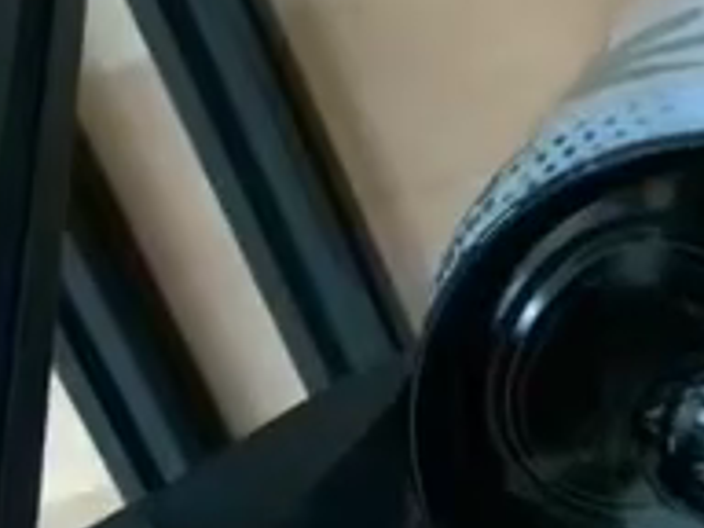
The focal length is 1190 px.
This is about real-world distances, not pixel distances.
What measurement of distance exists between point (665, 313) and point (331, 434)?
0.094 feet

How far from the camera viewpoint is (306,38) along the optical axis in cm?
26.2

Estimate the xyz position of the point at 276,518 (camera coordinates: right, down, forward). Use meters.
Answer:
(-0.004, 0.015, 0.076)

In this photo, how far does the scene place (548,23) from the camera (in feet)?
0.80

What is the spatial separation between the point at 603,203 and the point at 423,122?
0.17m

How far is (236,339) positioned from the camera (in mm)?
296

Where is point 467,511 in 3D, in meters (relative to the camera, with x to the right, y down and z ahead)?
(0.010, 0.021, 0.102)

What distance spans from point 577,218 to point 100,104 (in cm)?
20.4

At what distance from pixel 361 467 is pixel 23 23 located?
12.3cm

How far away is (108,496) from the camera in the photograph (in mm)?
312

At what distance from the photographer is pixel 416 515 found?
0.335 ft

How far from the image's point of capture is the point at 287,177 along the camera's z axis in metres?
0.26

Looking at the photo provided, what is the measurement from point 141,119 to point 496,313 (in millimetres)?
195

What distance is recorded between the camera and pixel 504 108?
0.25 m

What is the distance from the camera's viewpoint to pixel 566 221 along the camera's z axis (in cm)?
9.6

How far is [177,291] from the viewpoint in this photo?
11.68 inches

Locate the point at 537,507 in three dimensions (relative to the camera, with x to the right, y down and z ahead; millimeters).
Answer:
(16, 21, 101)

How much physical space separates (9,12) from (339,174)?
95 mm
